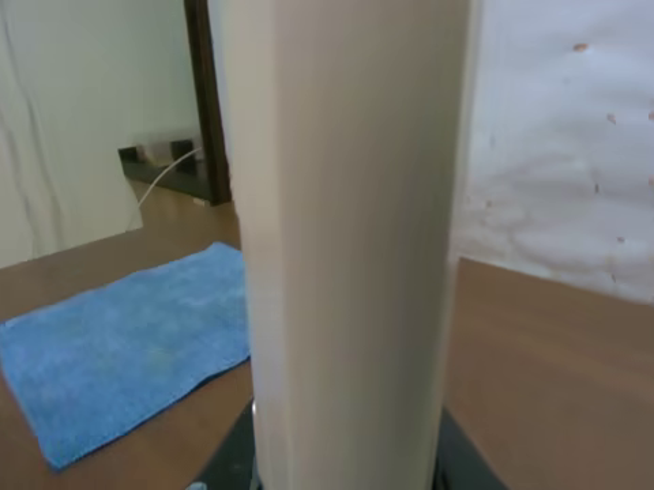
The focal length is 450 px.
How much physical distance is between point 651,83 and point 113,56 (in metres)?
1.529

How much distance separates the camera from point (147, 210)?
1.560 meters

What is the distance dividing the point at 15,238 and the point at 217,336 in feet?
4.057

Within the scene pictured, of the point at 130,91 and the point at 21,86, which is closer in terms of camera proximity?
the point at 21,86

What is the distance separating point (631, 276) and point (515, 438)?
0.248m

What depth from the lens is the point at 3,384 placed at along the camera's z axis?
0.428 m

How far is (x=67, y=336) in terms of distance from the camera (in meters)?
0.494

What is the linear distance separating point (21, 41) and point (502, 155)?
141.2 centimetres

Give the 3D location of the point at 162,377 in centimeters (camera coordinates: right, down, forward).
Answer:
(-14.8, 12.0, 40.7)

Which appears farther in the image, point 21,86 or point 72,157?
point 72,157

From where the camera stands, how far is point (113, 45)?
145.7 cm

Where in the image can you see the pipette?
(350, 233)

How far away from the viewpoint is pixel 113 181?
155.0 cm

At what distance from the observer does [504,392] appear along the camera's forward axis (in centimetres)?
34.4

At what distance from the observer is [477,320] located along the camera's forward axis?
1.452 ft

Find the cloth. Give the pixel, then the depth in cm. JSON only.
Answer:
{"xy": [124, 357], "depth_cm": 44.4}

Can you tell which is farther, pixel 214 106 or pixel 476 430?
pixel 214 106

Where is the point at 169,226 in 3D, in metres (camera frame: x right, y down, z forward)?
(-0.291, -0.034, 0.837)

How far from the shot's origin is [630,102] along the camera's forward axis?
40.3 centimetres
